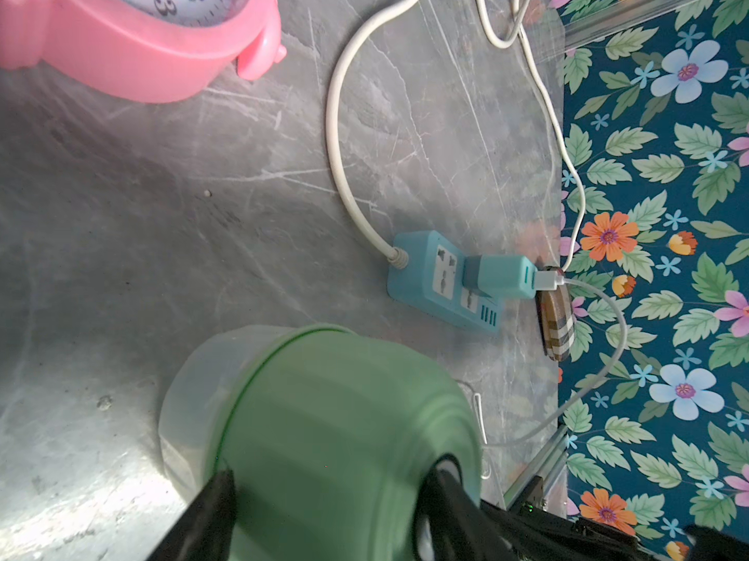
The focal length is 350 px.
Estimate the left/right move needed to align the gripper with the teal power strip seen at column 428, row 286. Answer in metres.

0.066 metres to the right

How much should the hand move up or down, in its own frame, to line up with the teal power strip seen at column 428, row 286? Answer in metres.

0.023 metres down

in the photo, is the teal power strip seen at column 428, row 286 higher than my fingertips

yes

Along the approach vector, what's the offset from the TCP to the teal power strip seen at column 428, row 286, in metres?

0.166 metres

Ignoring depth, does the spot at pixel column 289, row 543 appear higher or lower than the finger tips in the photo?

lower

